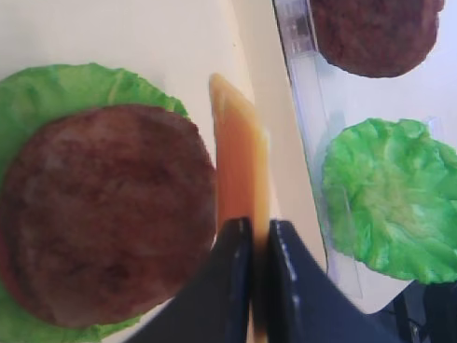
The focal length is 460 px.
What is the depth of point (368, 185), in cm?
31.8
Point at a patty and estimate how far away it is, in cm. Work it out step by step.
Location: (103, 214)
Opposite edges: (90, 110), (116, 322)
Apparent size = √((116 - 90)² + (322 - 110)²) = 214 px
True size ≈ 8.7 cm
Depth = focal length × true size / apparent size = 460 × 8.7 / 214 = 18.7 cm
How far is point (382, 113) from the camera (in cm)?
37.7
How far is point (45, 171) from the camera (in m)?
0.168
